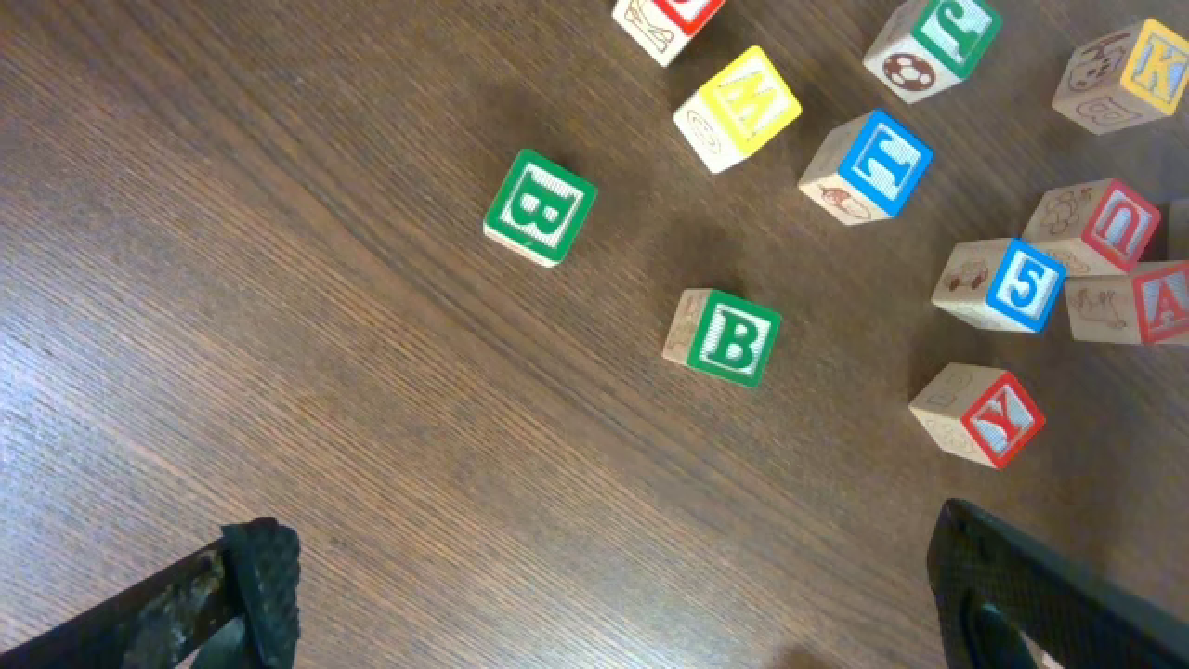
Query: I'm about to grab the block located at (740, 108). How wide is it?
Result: 0.039 m
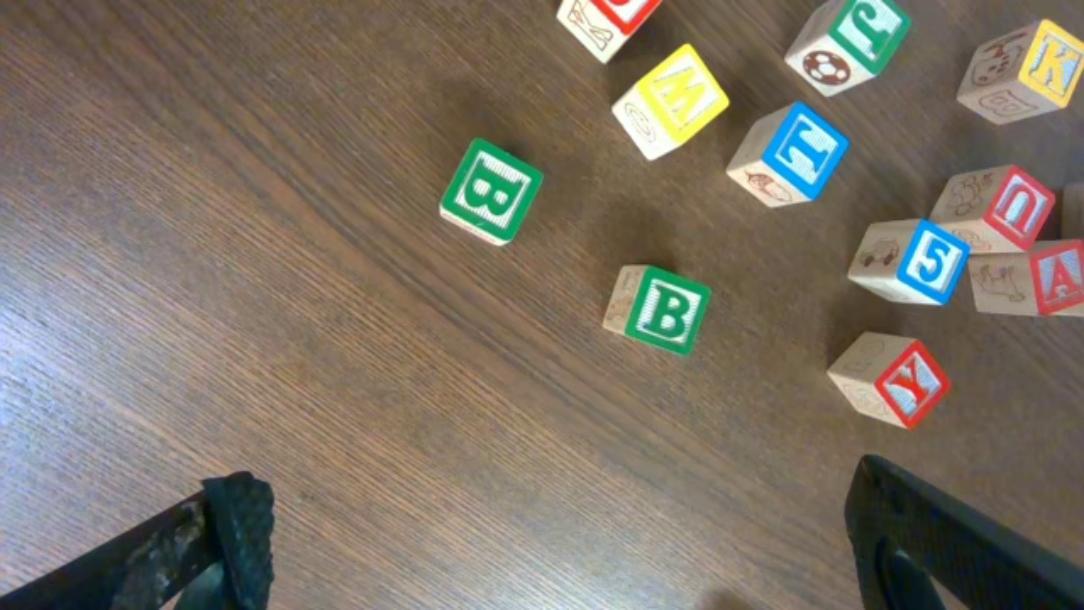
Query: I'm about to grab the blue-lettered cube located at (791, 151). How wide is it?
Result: 0.039 m
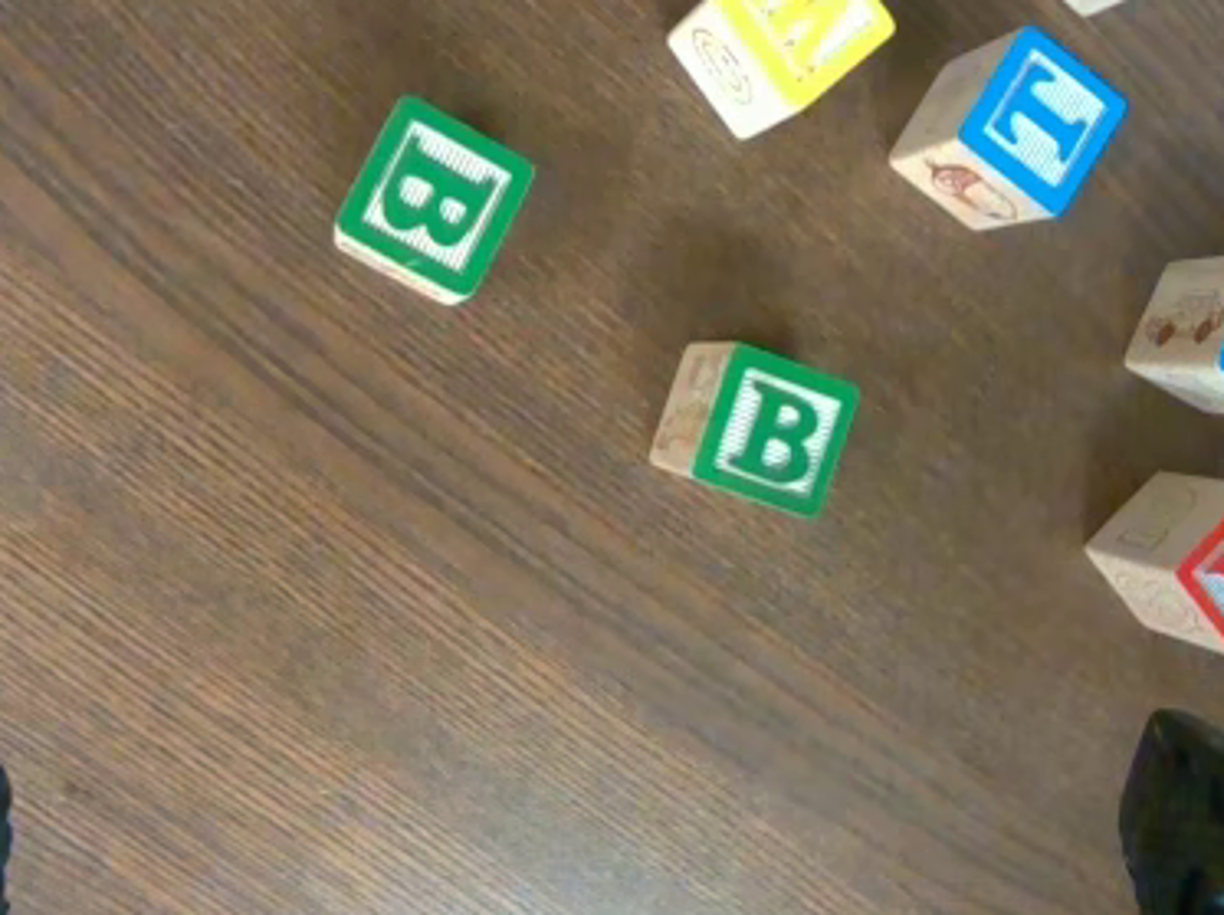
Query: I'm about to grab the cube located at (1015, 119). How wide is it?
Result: 0.039 m
